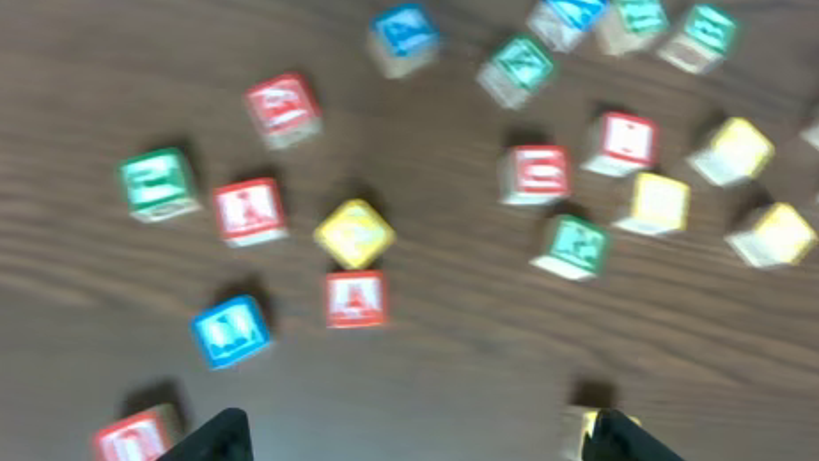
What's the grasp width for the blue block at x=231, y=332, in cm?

3.5 cm

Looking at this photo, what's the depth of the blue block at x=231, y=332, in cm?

30.8 cm

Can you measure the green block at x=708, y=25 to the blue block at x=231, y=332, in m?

0.359 m

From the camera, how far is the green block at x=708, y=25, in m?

0.381 m

